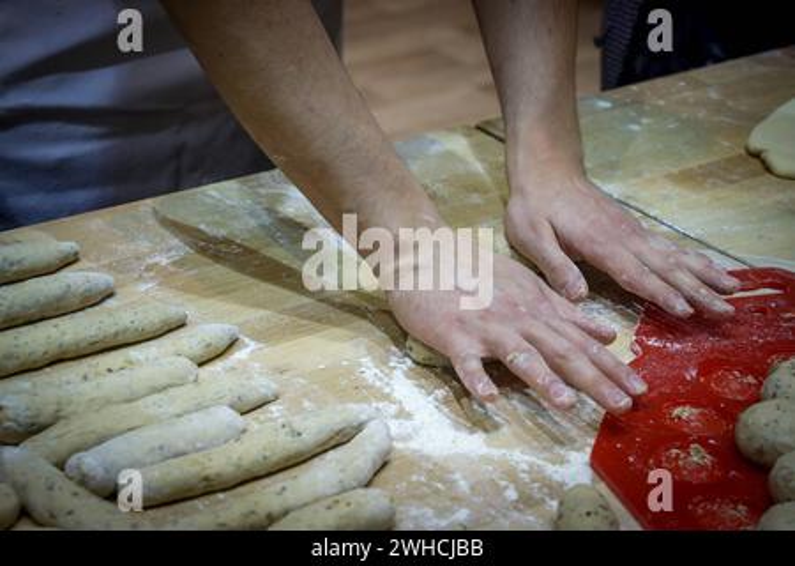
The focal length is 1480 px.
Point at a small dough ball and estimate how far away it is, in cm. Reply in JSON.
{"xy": [585, 512], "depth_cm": 91.7}
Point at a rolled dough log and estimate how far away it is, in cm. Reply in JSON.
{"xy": [149, 414], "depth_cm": 100.2}
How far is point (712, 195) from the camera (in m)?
1.306
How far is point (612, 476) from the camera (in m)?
0.967
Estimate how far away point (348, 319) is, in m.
1.135
